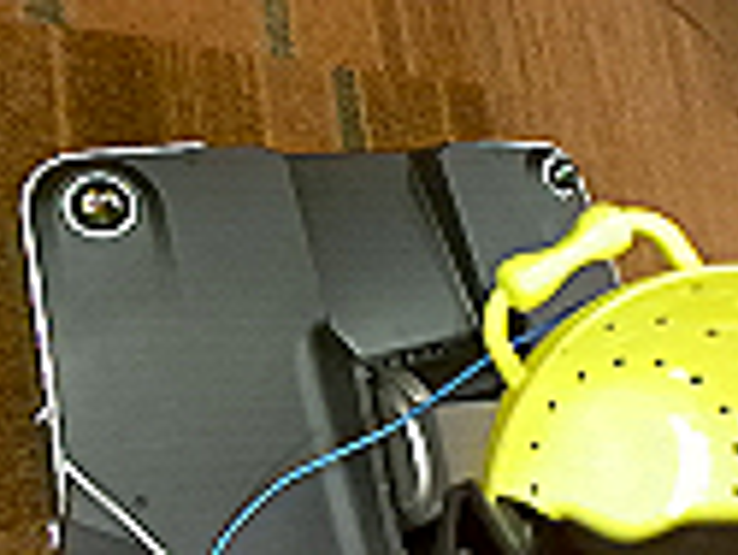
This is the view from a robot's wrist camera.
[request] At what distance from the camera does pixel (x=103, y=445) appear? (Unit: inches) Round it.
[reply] approximately 16 in
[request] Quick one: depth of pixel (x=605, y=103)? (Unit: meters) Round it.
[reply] approximately 1.12 m
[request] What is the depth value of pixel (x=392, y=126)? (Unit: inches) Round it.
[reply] approximately 36 in
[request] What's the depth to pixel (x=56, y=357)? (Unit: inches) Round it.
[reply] approximately 16 in
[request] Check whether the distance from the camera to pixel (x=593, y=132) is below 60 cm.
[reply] no
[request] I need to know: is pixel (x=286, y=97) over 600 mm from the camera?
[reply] yes
